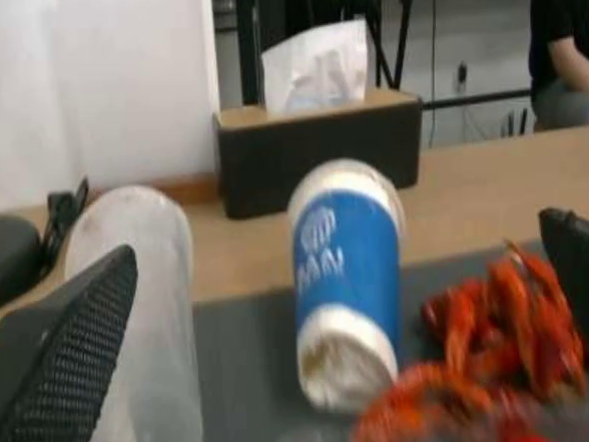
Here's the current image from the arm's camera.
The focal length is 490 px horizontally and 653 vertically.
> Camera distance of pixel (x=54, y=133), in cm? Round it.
61 centimetres
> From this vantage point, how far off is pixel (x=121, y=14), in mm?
573 millimetres
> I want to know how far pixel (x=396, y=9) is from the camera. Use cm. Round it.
253 centimetres
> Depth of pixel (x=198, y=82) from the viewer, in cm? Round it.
60 centimetres
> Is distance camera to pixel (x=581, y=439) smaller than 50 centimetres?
yes
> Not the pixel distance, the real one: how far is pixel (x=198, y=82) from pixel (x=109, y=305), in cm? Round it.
52 centimetres
